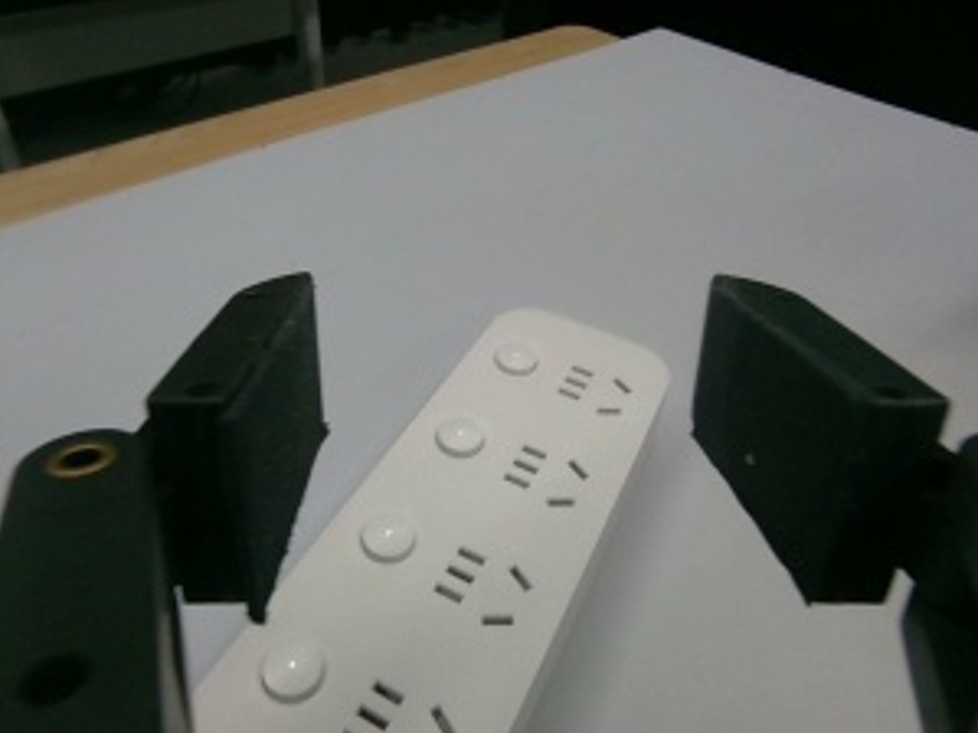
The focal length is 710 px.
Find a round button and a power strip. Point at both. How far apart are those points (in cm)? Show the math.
Round button: at (292, 665), depth: about 16.9 cm
Power strip: at (397, 662), depth: about 17.1 cm
Gap across the image: about 2.5 cm
Depth gap = 17.1 - 16.9 = 0.2 cm
Total distance = sqrt(gap across the image^2 + depth gap^2) = sqrt(2.5^2 + 0.2^2) = 2.5 cm
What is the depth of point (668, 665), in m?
0.20
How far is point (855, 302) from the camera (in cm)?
33.9
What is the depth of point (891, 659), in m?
0.21
